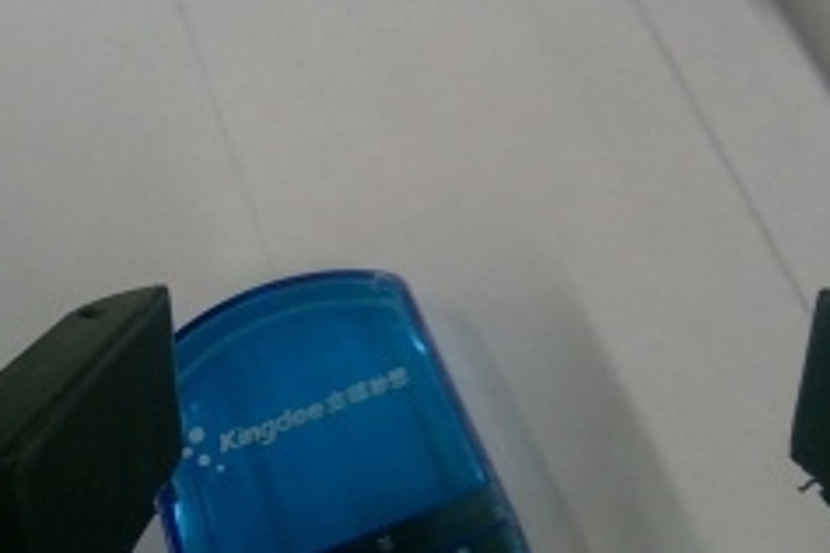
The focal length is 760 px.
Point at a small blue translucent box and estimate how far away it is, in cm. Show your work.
Location: (344, 477)
Opposite edges: (168, 535), (461, 410)
Apparent size = √((461 − 168)² + (535 − 410)²) = 319 px
Real size ≈ 4.7 cm
Distance from the camera = focal length × real size / apparent size = 760 × 4.7 / 319 = 11.2 cm
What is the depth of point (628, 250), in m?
0.148
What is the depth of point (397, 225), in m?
0.150
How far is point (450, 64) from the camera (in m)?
0.160
